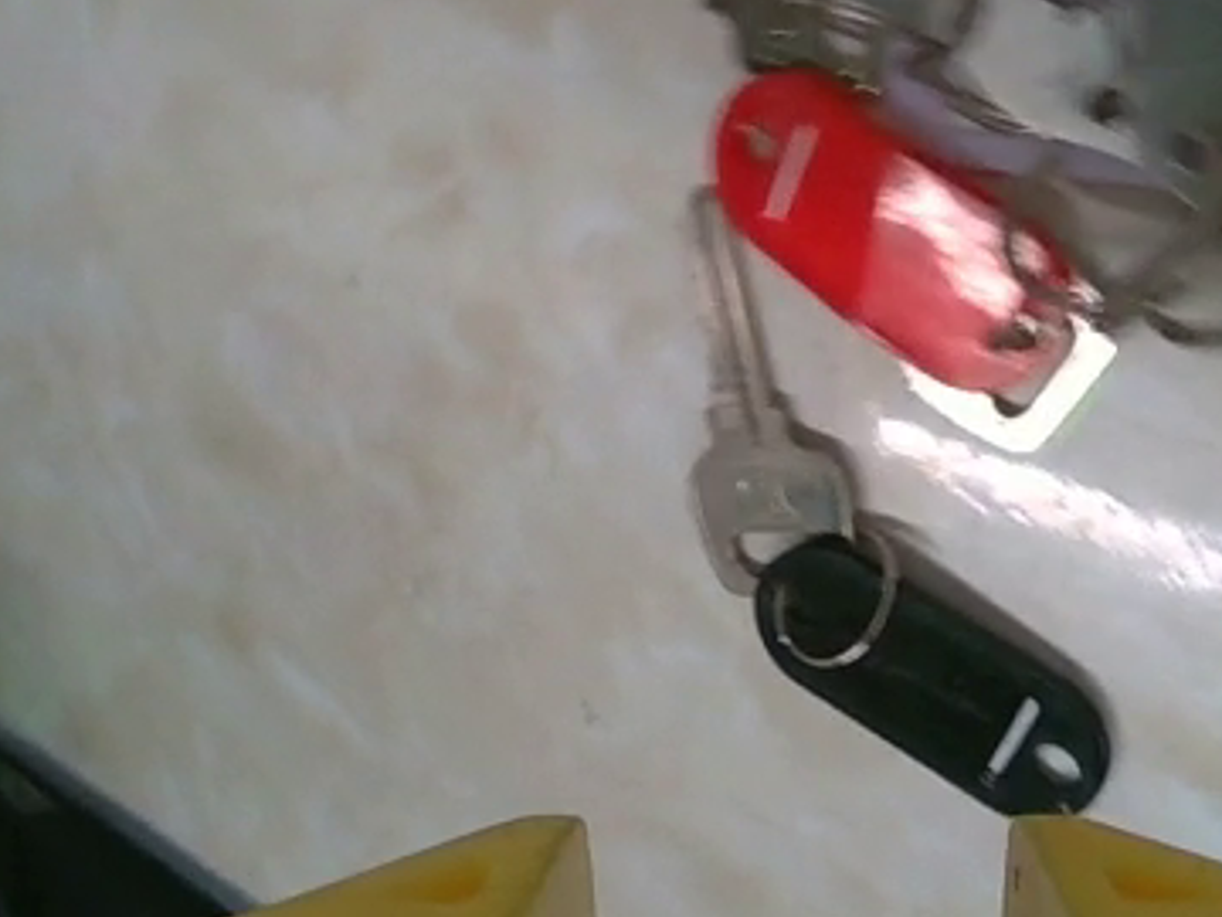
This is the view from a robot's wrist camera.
**the red tag at [884, 232] how wide**
2 centimeters

